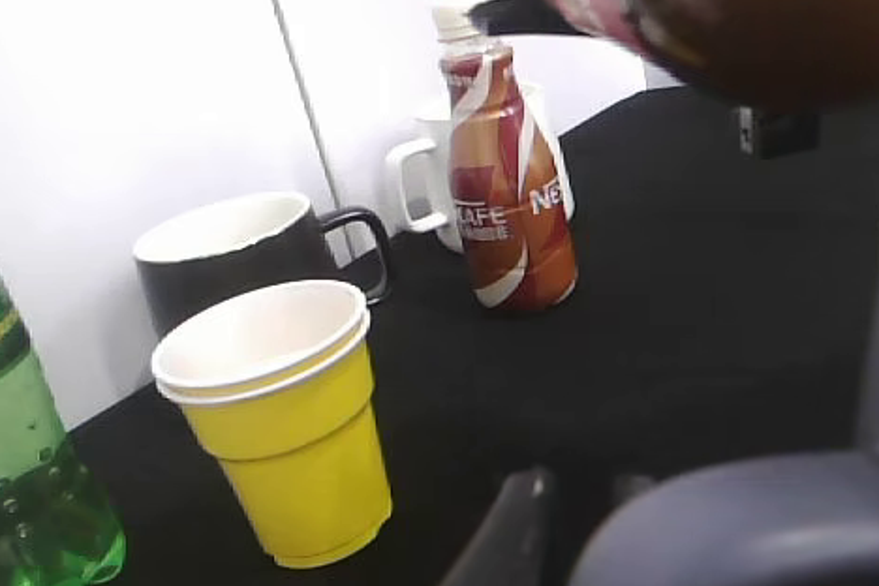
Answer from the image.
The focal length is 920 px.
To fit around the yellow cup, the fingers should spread 5.8 cm.
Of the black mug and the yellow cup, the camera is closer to the yellow cup.
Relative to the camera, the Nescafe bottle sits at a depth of 45.7 cm.
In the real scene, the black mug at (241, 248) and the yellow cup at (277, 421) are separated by 13.2 cm, point to point.
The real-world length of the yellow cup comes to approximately 10.1 cm.
